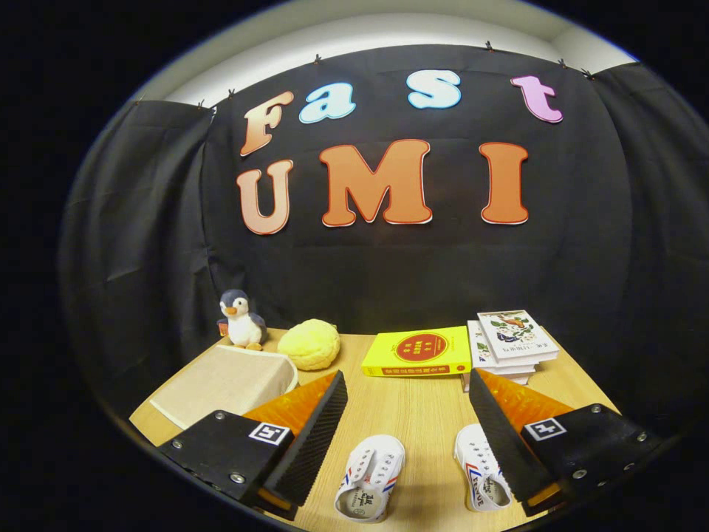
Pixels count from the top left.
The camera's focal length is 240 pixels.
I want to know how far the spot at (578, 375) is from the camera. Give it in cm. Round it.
33
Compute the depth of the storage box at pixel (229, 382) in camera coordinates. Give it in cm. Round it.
33
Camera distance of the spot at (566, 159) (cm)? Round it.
50
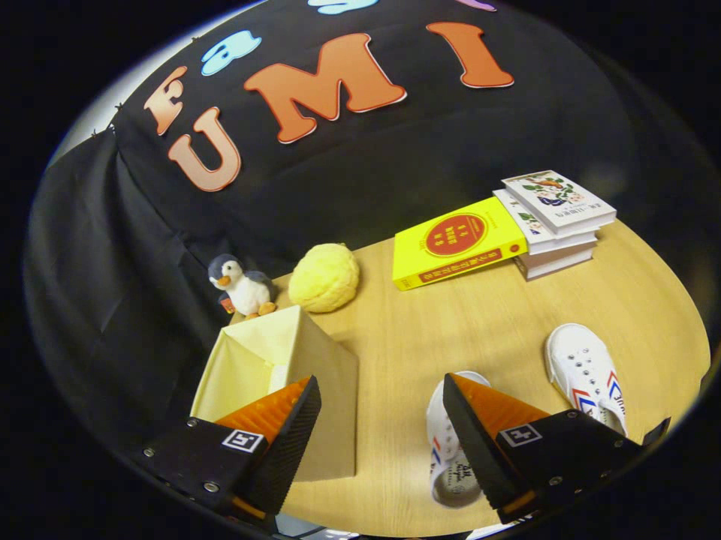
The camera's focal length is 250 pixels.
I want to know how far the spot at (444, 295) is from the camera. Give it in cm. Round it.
43
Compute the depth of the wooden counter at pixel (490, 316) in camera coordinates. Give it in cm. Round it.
35
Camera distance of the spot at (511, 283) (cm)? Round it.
38
